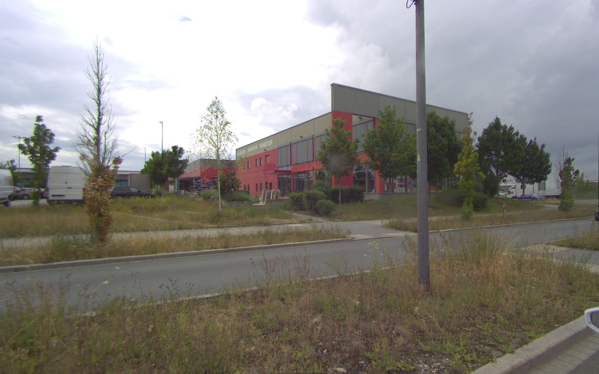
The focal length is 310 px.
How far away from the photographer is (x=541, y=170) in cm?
3711

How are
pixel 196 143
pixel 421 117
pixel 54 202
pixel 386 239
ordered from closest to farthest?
pixel 421 117
pixel 386 239
pixel 196 143
pixel 54 202

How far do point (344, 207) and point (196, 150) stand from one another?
36.7 feet

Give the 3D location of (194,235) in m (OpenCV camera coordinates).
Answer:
(-3.88, 1.59, 11.06)

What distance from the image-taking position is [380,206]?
24082mm

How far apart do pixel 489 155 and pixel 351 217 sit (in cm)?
2345

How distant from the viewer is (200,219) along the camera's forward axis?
1605 cm

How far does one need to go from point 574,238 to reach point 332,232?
23.9 ft

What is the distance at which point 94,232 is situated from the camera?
8146 millimetres

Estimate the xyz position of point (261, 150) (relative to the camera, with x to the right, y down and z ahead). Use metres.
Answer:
(-7.77, -7.26, 59.92)

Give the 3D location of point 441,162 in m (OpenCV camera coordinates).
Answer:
(11.45, -2.10, 25.21)

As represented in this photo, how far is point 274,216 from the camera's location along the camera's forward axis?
17860 millimetres

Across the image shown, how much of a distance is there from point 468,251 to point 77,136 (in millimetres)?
9505

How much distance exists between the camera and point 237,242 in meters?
9.35

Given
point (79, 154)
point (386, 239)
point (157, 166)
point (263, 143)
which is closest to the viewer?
point (79, 154)

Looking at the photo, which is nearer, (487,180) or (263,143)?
(487,180)

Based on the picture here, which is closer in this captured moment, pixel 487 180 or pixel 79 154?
pixel 79 154

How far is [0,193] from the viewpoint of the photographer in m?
20.2

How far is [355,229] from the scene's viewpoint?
43.7ft

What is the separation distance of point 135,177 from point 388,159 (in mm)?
31009

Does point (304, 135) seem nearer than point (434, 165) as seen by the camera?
No

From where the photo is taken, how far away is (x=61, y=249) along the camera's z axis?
7.33 metres

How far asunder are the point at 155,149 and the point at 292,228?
39.2 m
